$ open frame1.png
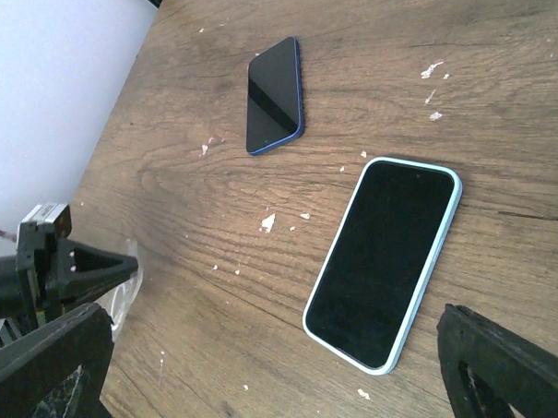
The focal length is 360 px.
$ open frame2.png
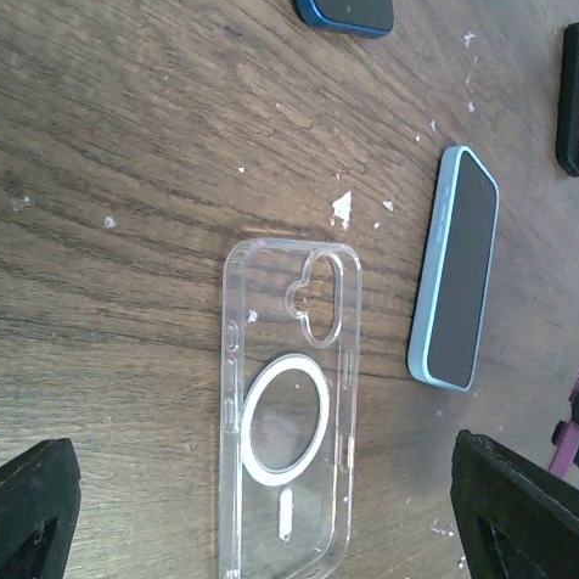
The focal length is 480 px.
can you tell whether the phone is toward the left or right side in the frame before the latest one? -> right
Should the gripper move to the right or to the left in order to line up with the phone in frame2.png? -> right
